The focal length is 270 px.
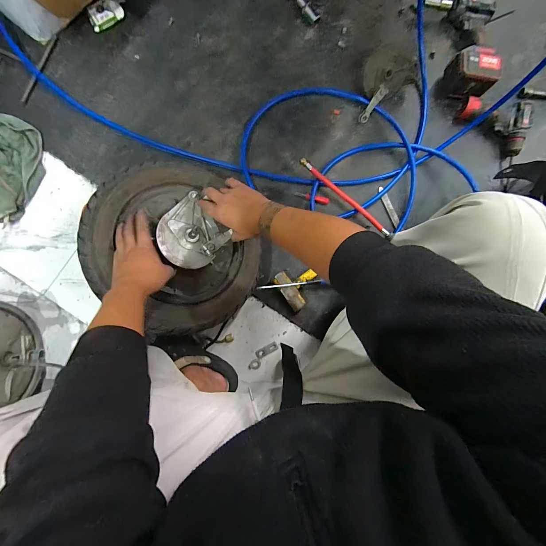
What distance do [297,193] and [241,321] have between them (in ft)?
1.281

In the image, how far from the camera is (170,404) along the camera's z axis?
38.8 centimetres

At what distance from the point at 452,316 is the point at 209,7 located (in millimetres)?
955

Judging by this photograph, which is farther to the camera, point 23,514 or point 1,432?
point 1,432

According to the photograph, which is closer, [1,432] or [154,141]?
[1,432]

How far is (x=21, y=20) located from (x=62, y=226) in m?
0.512

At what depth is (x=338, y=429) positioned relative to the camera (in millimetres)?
241

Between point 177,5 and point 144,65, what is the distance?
0.570 feet

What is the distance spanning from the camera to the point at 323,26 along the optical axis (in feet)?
2.476

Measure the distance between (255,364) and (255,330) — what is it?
9.5 centimetres

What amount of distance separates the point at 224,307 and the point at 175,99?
0.582m

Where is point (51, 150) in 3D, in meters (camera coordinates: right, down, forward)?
(-0.587, -0.324, 0.721)

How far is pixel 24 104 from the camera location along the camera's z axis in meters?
0.724

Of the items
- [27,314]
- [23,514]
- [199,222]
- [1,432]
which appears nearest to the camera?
[23,514]

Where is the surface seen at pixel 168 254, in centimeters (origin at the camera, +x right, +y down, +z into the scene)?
(-20.9, -3.7, 54.3)

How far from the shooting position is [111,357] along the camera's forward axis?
323mm

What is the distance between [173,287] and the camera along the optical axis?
59.7cm

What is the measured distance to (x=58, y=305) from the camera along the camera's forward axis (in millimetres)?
729

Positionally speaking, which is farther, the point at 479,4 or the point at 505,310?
the point at 479,4

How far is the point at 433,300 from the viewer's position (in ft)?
0.751

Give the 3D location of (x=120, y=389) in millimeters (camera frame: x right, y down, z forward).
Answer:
(-173, 132, 309)

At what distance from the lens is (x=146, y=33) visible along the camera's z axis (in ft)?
2.395

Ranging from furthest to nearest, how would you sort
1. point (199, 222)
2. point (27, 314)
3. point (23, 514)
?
point (27, 314)
point (199, 222)
point (23, 514)
